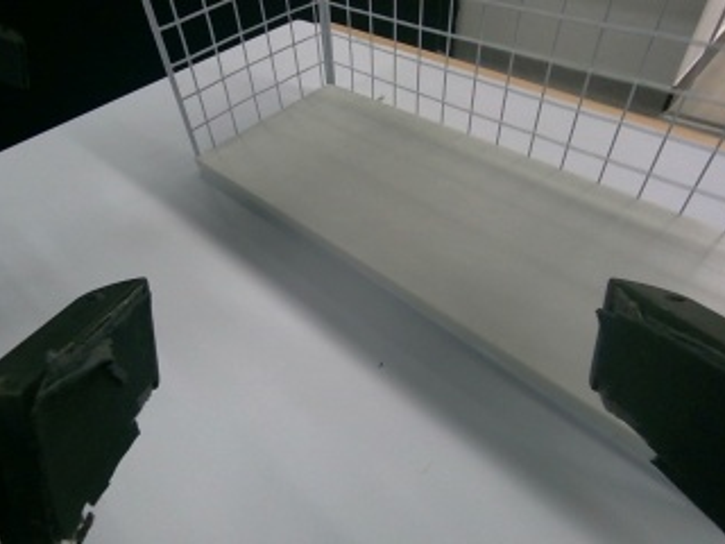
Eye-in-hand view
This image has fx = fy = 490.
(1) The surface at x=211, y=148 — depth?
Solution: about 17 inches
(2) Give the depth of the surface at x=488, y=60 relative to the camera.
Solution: about 73 inches
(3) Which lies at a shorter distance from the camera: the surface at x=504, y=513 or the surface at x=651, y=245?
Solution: the surface at x=504, y=513
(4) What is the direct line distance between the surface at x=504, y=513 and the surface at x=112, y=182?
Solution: about 15 inches
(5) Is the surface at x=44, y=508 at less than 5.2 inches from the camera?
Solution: yes
